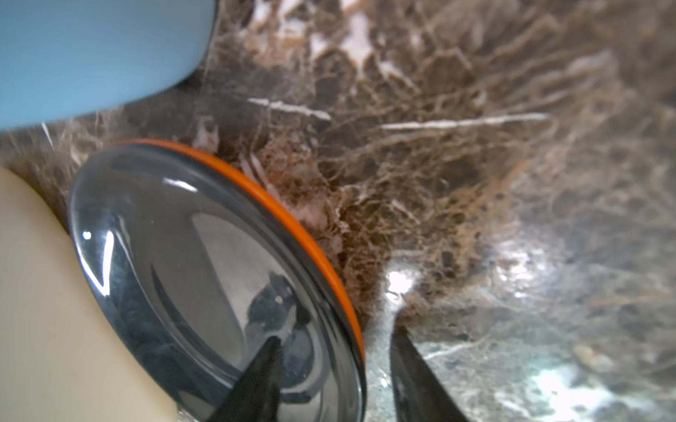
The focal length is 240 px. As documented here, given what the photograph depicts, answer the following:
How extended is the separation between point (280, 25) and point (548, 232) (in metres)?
0.094

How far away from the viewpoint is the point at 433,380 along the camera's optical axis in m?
0.069

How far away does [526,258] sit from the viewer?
0.072 m

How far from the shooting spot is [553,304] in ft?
0.242

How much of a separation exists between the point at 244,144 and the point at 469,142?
2.94 inches

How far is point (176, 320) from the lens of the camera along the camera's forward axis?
0.126 metres

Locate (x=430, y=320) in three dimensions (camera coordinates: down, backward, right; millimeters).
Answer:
(38, -91, 35)

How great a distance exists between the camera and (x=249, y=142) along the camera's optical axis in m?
0.089

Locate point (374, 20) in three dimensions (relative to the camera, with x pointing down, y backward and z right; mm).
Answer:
(-46, -63, 9)

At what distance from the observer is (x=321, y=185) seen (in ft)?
0.281

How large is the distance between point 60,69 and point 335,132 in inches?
2.47

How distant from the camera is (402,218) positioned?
80 mm

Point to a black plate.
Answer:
(179, 239)

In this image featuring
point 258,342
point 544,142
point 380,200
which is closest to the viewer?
point 544,142

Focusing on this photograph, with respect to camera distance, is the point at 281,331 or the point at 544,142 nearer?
the point at 544,142

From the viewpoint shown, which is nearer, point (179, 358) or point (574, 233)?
point (574, 233)

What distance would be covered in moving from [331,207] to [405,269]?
0.110ft

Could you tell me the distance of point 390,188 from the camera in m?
0.078
